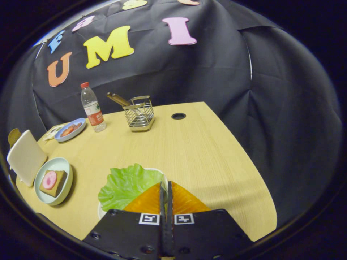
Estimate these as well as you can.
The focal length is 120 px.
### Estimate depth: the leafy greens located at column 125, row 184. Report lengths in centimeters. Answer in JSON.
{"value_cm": 16.1}

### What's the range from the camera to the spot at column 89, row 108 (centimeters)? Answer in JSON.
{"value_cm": 35.1}

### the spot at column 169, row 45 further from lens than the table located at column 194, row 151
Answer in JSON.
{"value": true}

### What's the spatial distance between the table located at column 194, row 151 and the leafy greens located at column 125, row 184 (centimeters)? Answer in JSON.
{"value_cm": 17.5}

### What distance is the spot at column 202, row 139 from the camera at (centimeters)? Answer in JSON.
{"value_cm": 31.1}

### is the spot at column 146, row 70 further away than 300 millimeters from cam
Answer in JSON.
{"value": true}

